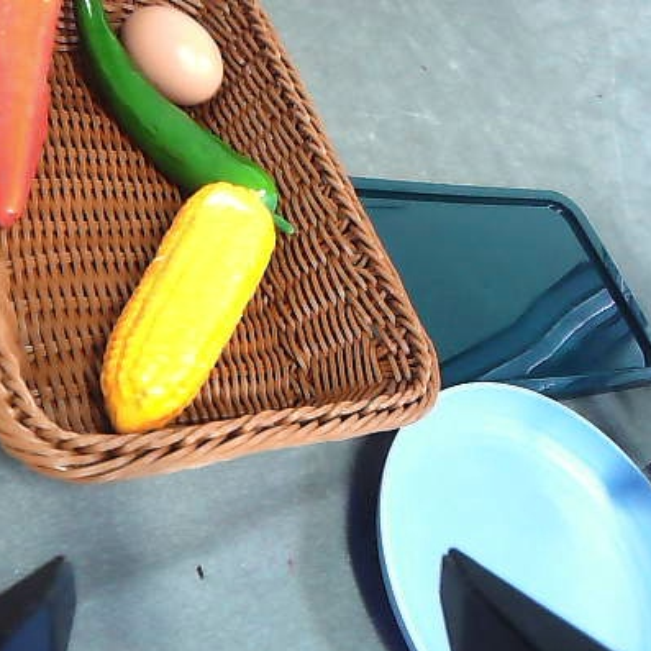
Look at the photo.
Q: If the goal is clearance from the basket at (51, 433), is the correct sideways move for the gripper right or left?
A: right
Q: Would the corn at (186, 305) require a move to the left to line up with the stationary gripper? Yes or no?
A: no
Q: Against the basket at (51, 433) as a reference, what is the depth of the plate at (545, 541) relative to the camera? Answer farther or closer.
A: farther
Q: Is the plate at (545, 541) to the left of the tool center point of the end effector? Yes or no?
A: no
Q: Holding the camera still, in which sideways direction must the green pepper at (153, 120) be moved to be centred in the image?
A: right
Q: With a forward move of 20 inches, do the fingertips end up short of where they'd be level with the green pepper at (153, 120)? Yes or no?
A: no
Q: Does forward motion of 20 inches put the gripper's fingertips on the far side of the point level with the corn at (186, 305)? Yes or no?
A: yes
